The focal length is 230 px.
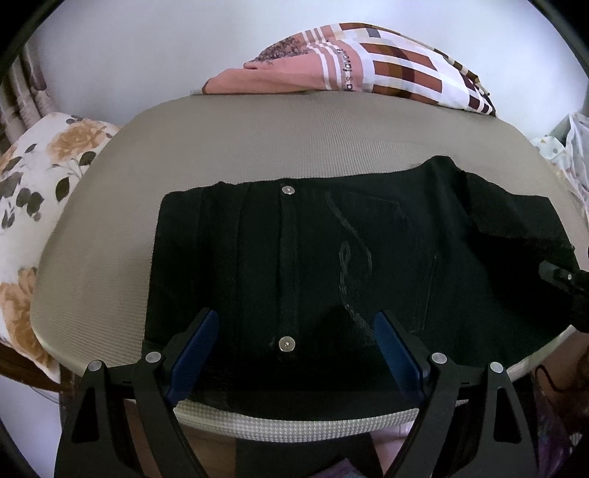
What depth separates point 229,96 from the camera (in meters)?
0.431

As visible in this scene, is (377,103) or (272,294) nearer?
(272,294)

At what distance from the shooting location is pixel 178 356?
7.2cm

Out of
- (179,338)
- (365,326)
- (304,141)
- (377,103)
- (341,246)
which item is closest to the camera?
(179,338)

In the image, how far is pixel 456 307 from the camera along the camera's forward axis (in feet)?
0.511

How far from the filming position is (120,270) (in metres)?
0.209

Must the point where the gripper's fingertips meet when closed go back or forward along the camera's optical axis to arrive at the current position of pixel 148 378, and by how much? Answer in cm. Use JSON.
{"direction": "back", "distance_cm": 7.4}

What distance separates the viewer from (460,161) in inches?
11.05

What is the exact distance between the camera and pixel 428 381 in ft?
0.206

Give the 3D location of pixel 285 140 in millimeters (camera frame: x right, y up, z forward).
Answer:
(-15, 161, 305)

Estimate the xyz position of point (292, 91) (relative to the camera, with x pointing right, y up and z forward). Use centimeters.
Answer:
(-0.8, 34.0, 40.1)

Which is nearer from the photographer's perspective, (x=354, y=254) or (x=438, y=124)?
(x=354, y=254)

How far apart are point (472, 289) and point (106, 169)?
0.611 metres

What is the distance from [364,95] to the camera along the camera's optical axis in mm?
381

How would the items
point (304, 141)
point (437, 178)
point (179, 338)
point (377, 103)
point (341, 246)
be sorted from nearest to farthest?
point (179, 338) → point (341, 246) → point (437, 178) → point (304, 141) → point (377, 103)

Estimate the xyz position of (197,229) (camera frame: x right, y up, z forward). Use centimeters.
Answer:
(-8.0, 1.7, 17.2)

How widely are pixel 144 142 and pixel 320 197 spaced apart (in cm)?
41.5

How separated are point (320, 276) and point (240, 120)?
1.097 feet

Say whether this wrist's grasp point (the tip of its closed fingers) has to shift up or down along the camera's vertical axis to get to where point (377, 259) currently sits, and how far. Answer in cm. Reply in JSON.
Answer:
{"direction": "up", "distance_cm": 2.8}

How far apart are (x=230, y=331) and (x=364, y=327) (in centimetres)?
9.1

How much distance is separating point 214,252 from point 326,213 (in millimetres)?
95

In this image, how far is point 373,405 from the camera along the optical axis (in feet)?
0.396

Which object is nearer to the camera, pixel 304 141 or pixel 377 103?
pixel 304 141

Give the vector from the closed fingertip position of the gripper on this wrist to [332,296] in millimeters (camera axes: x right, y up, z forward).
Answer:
(25, 3, 27)

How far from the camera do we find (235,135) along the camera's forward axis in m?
0.325

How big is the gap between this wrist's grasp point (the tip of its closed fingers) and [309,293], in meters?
0.029

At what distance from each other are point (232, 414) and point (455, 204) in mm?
295
